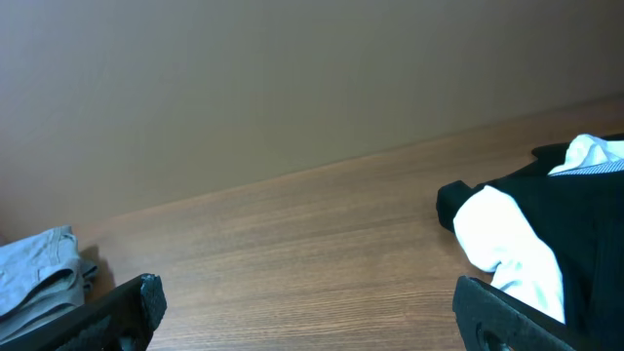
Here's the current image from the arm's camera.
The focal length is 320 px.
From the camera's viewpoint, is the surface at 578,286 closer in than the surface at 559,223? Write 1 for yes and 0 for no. 1
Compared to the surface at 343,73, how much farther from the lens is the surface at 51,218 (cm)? I'd say 26 cm.
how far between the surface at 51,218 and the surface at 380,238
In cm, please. Just about 86 cm.
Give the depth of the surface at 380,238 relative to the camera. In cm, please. I'd estimate 39 cm.
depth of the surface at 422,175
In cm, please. Its depth is about 49 cm.
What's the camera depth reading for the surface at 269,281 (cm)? 39 cm from the camera.
